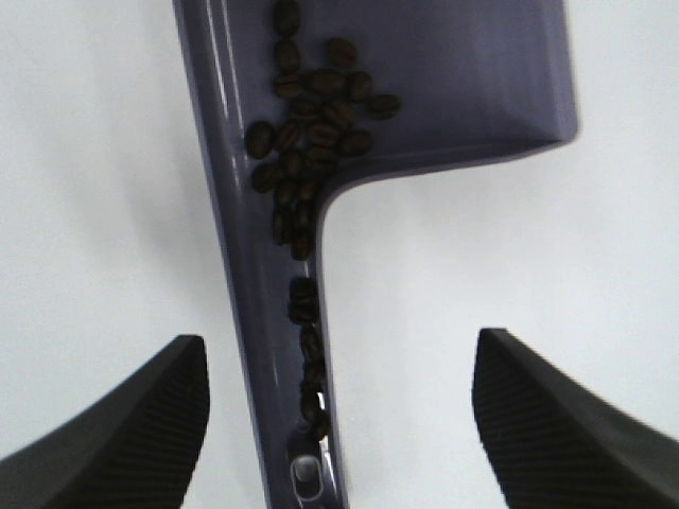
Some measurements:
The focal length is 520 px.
sideways alignment to the coffee beans near (314,117): Left: 0.007 m
end effector approach offset of the coffee beans near (314,117): 0.095 m
